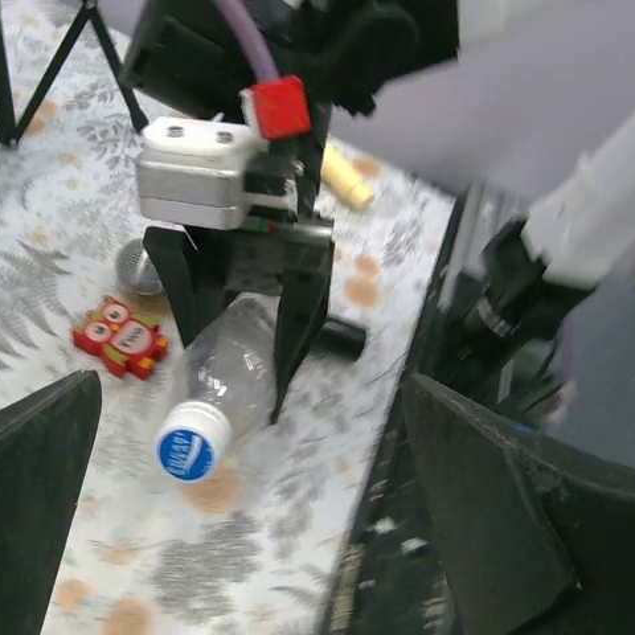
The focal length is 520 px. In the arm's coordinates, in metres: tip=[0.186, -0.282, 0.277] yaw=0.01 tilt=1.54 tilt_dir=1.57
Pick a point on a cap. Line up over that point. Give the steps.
Cap: pixel (195, 435)
Going straight down, the gripper lands at: (145, 575)
Gap right in the picture ≈ -0.004 m
Gap up in the picture ≈ 0.018 m
Picture right, in the arm's axes = (cos(yaw), sin(yaw)) = (cos(0.01), sin(0.01)) = (1.000, 0.010)
Picture up, in the arm's axes = (-sin(yaw), cos(yaw)) = (-0.010, 1.000)
Move = gap right × picture right + gap up × picture up = -0.004 × (1.000, 0.010) + 0.018 × (-0.010, 1.000) = (-0.004, 0.018) m
Target = tip + move = (0.186, -0.282) + (-0.004, 0.018) = (0.182, -0.264) m
Length of the move = √((-0.004)² + 0.018²) = 0.018 m
Lined up before moving (within 0.02 m)? 0.018 < 0.02, so yes
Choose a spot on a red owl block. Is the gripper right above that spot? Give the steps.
Red owl block: pixel (127, 340)
Going straight down, the gripper lands at: (145, 575)
Gap right in the picture ≈ -0.039 m
Gap up in the picture ≈ 0.167 m
Picture right, in the arm's axes = (cos(yaw), sin(yaw)) = (cos(0.01), sin(0.01)) = (1.000, 0.010)
Picture up, in the arm's axes = (-sin(yaw), cos(yaw)) = (-0.010, 1.000)
Move = gap right × picture right + gap up × picture up = -0.039 × (1.000, 0.010) + 0.167 × (-0.010, 1.000) = (-0.041, 0.167) m
Target = tip + move = (0.186, -0.282) + (-0.041, 0.167) = (0.145, -0.115) m
Length of the move = √((-0.041)² + 0.167²) = 0.172 m
Lined up (within 0.02 m)? 0.172 ≥ 0.02, so no
